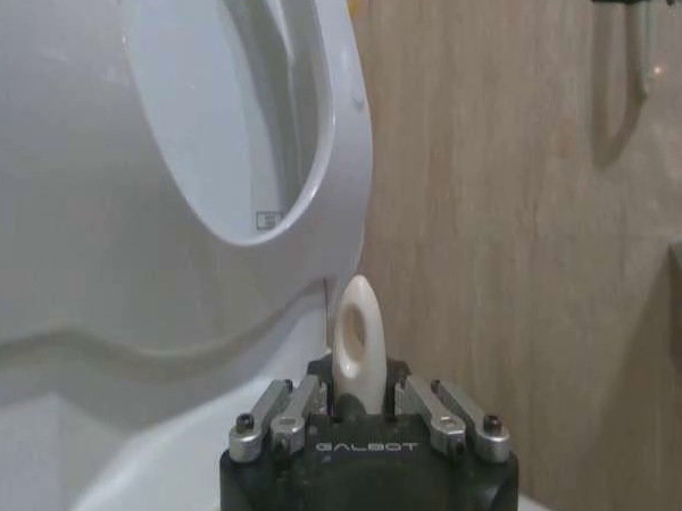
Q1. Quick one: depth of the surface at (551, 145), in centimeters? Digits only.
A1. 60.3

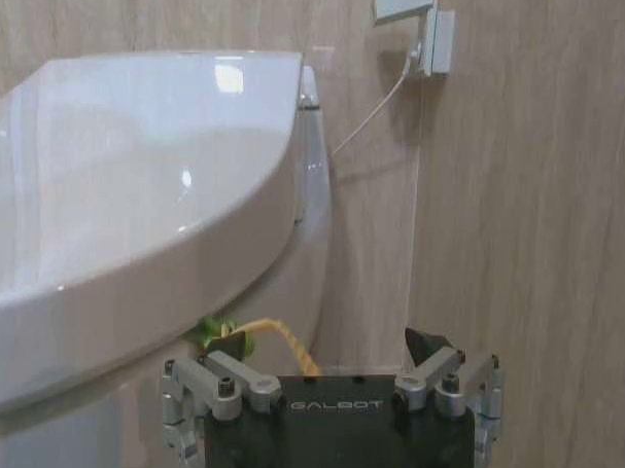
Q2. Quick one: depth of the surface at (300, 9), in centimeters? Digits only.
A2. 68.5

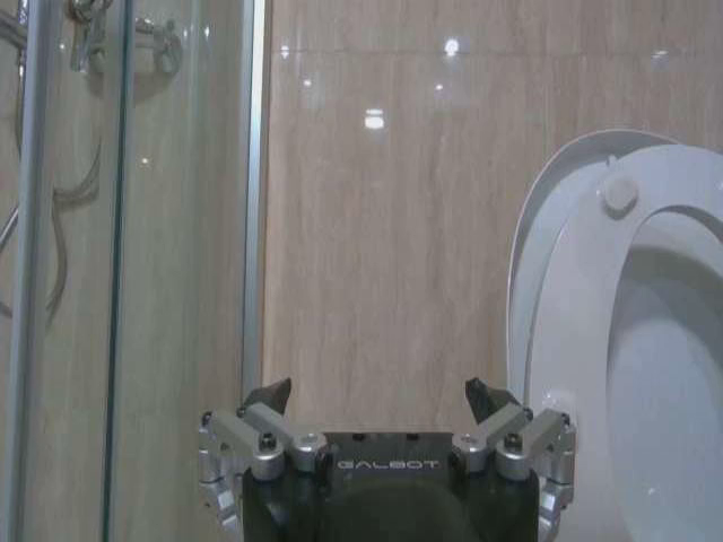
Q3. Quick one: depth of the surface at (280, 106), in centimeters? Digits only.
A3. 76.6

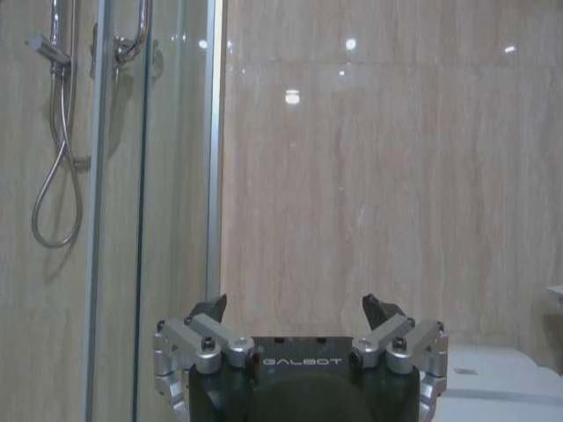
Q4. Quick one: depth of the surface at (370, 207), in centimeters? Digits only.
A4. 78.0

